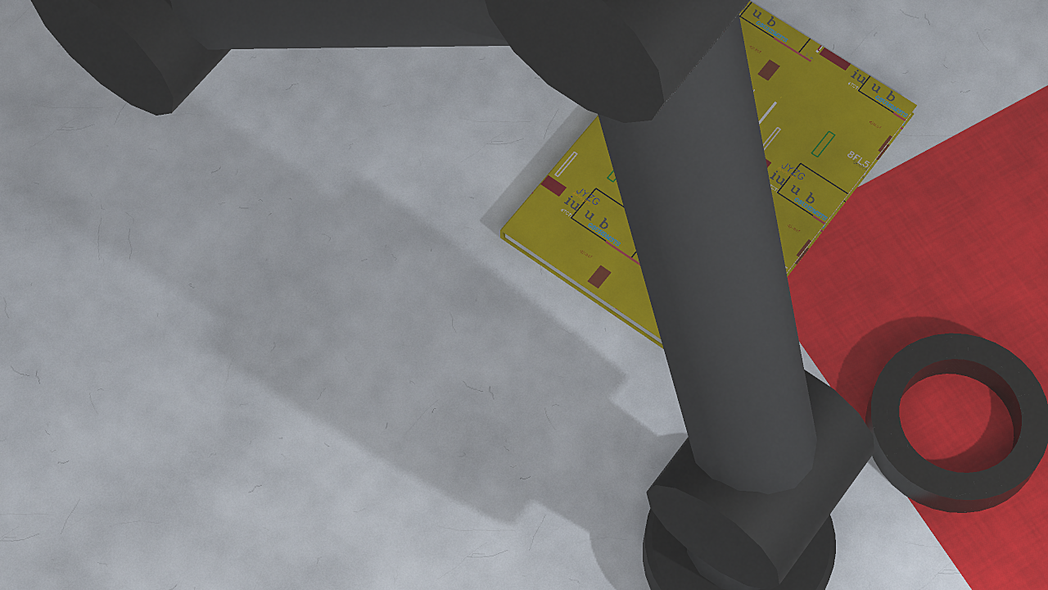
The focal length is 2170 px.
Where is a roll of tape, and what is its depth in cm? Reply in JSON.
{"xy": [980, 368], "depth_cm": 136.7}
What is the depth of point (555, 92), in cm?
147.1
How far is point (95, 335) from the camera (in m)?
1.39
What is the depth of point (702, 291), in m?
0.99
